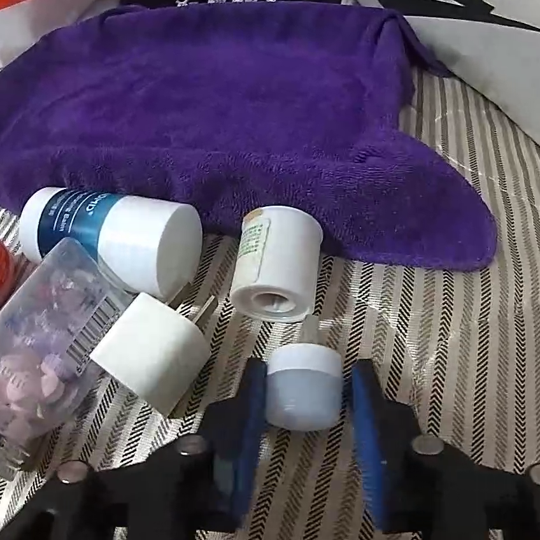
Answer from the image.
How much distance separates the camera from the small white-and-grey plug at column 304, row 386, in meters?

About 0.107 m.

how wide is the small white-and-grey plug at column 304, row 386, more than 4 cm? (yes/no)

No.

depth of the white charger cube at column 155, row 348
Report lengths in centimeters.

About 10.8 cm.

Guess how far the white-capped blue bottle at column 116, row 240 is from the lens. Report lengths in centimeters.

About 12.3 cm.

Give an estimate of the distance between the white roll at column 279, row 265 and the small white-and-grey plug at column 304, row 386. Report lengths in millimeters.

About 38 mm.

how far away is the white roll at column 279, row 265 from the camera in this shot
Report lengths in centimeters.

About 12.2 cm.

